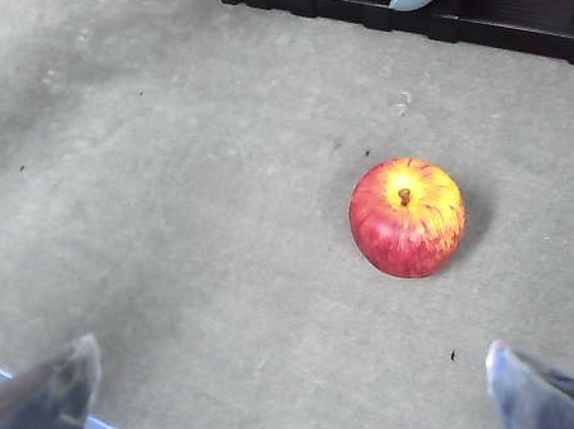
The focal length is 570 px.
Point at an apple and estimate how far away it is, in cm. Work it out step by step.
Position in the image: (407, 210)
Edge pixels: (388, 272), (424, 162)
Apparent span = √((424 − 388)² + (272 − 162)²) = 116 px
Physical span ≈ 7.2 cm
Distance from the camera = focal length × physical span / apparent span = 570 × 7.2 / 116 = 35.4 cm
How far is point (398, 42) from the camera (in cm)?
47.4
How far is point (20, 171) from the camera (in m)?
0.501
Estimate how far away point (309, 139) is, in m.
0.452
